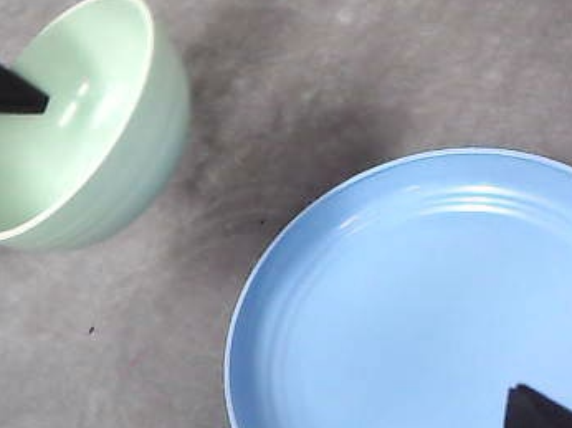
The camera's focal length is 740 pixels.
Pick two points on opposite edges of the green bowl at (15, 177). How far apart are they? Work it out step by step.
Real span ~ 12.2 cm
Opposite edges: (11, 247), (155, 21)
Span in pixels = sqrt((155 - 11)**2 + (247 - 21)**2) = 268 px
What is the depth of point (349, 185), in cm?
39.1
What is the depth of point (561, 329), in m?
0.328
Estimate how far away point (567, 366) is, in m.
0.318
